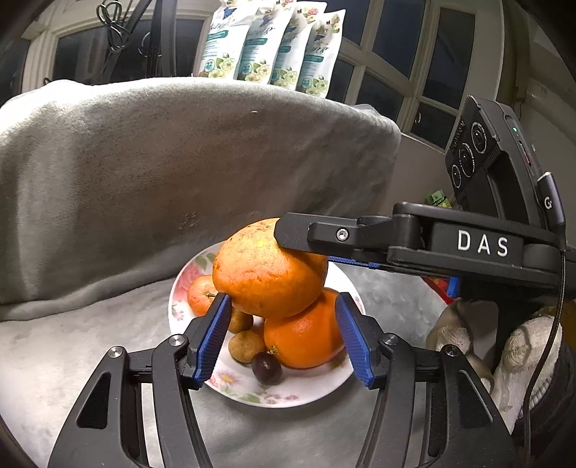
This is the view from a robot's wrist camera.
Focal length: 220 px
How far is point <290, 349> from where the picture was taken?
a. 8.1 cm
b. 13.8 cm
b
So how far is point <286, 385> from the dark purple fruit at <266, 367>?
a. 4.5 cm
b. 2.4 cm
b
is the floral white plate at <317, 392> behind the small tangerine at <200, 293> depth-wise
a. Yes
b. No
b
